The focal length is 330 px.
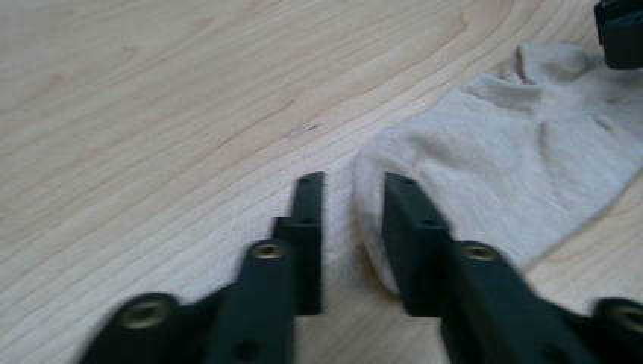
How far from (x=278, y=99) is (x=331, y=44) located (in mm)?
55

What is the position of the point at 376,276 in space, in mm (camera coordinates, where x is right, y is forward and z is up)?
(21, 124, -35)

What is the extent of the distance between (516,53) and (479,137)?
84mm

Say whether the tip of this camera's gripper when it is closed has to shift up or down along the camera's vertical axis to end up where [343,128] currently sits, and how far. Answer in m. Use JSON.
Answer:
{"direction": "up", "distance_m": 0.034}

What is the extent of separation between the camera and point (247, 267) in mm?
67

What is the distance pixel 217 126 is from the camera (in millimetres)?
162

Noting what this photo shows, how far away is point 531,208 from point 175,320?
0.402ft

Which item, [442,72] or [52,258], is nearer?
[52,258]

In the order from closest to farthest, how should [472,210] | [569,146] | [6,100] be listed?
[472,210] → [569,146] → [6,100]

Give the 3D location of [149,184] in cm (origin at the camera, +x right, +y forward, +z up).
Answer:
(-7.6, 14.4, -0.1)

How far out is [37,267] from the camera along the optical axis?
124mm

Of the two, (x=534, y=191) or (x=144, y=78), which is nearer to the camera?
(x=534, y=191)

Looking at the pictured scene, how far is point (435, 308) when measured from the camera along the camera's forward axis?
0.256ft

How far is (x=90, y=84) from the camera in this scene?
177mm

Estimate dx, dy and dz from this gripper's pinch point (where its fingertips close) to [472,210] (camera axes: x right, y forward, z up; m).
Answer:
(0.045, 0.006, -0.003)

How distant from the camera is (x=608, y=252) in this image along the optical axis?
12.9cm

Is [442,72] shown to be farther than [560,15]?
No

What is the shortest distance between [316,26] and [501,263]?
18.6 cm

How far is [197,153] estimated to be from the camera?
153mm

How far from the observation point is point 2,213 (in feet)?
0.446

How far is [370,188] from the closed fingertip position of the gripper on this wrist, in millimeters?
18

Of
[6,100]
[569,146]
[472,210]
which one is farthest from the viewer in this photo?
[6,100]

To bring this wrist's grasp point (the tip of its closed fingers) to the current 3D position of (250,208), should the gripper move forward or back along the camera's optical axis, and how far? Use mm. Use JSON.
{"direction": "forward", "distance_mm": 25}

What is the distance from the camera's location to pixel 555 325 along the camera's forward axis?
0.051 metres

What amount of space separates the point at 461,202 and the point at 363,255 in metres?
0.042

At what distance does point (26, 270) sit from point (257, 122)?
0.109 m

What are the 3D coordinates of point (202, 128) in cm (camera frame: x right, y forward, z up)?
(-5.9, 16.2, 2.7)
